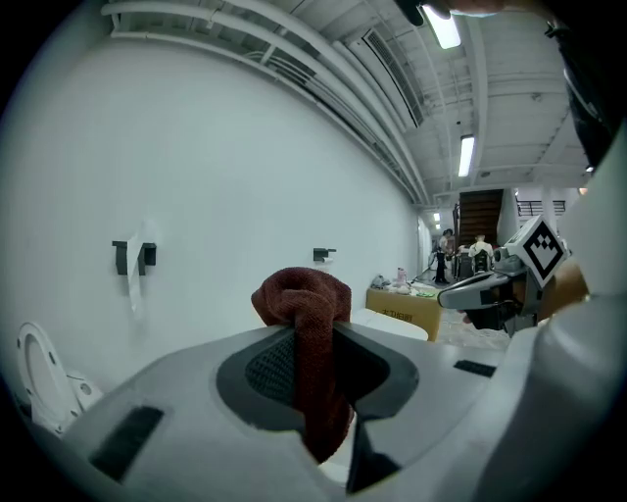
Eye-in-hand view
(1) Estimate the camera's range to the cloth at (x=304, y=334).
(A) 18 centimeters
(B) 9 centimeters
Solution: B
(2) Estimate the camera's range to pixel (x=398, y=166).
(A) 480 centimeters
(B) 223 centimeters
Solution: B
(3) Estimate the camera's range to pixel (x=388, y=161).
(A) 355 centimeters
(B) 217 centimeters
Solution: B
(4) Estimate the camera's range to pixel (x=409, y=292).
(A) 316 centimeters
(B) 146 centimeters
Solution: B
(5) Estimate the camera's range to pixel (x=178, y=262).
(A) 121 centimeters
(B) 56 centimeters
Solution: B
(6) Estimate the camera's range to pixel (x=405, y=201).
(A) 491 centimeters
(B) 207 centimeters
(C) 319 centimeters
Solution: C
